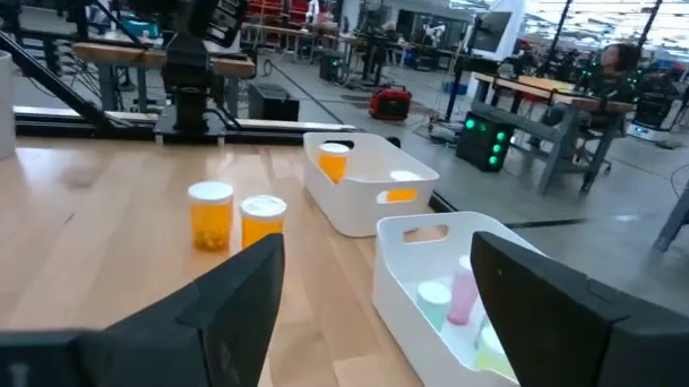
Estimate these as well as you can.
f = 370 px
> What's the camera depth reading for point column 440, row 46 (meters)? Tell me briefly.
About 4.63 meters.
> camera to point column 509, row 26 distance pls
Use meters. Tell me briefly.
Looks like 3.22 meters.
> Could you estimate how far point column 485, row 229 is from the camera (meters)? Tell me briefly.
I'd say 0.39 meters.
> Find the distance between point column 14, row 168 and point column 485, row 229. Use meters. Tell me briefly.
Somewhere around 0.61 meters.
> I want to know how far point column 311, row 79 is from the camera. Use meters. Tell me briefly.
It's roughly 4.67 meters from the lens.
